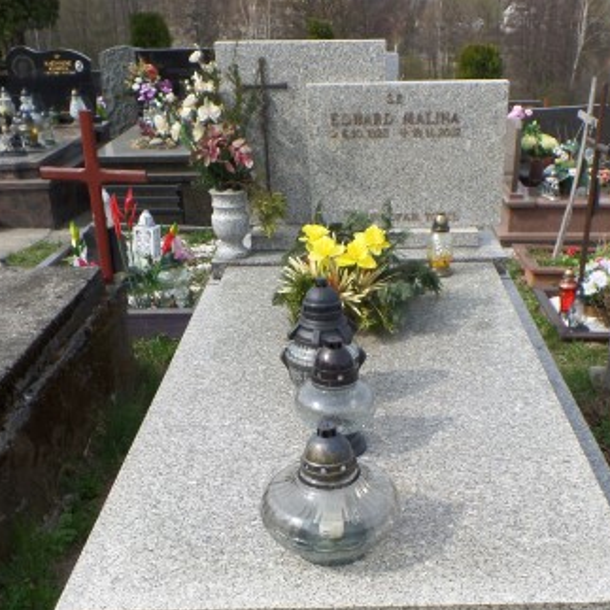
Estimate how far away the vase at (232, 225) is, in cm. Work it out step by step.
Endpoints: (228, 189), (233, 260)
Physical span ≈ 25.6 cm
Span in pixels = sqrt((233 - 228)^2 + (260 - 189)^2) = 71 px
Focal length ≈ 800 px
Distance from the camera = focal length * physical span / span in pixels = 800 * 25.6 / 71 = 288.5 cm
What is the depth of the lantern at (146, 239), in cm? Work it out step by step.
Endpoints: (145, 209), (143, 268)
Physical span ≈ 27.5 cm
Span in pixels = sqrt((145 - 143)^2 + (268 - 209)^2) = 59 px
Distance from the camera = focal length * physical span / span in pixels = 800 * 27.5 / 59 = 372.9 cm
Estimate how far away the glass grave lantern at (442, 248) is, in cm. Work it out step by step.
Endpoints: (440, 213), (440, 275)
Physical span ≈ 20.8 cm
Span in pixels = 275 - 213 = 62 px
Distance from the camera = focal length * physical span / span in pixels = 800 * 20.8 / 62 = 268.4 cm
